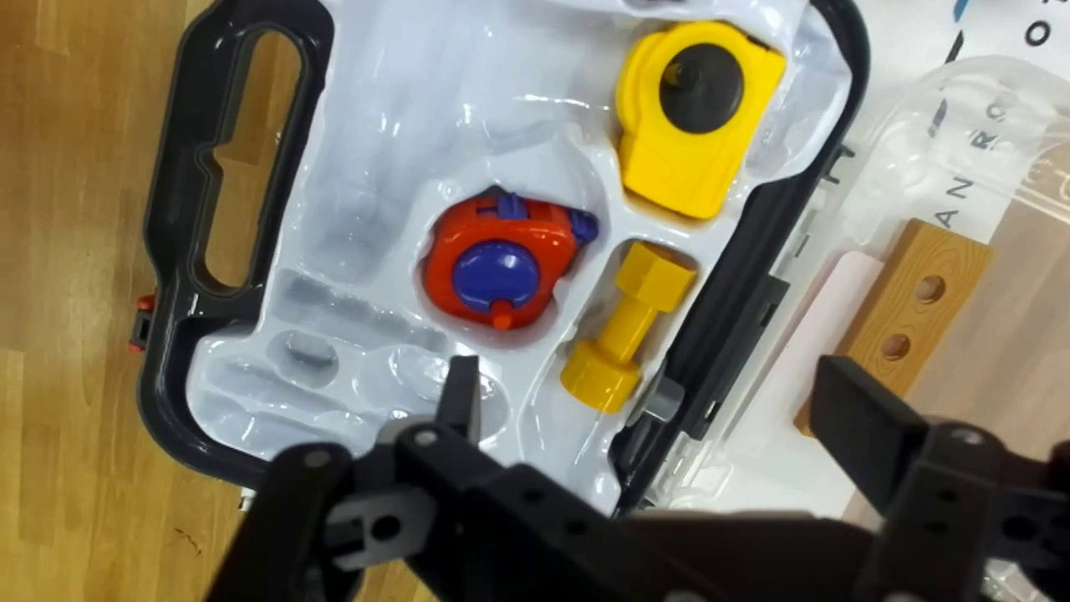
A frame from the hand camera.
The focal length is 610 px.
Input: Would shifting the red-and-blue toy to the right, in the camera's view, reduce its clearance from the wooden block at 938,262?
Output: yes
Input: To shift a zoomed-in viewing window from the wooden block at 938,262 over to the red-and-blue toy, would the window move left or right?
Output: left
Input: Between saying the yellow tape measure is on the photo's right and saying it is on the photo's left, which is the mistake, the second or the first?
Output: the second
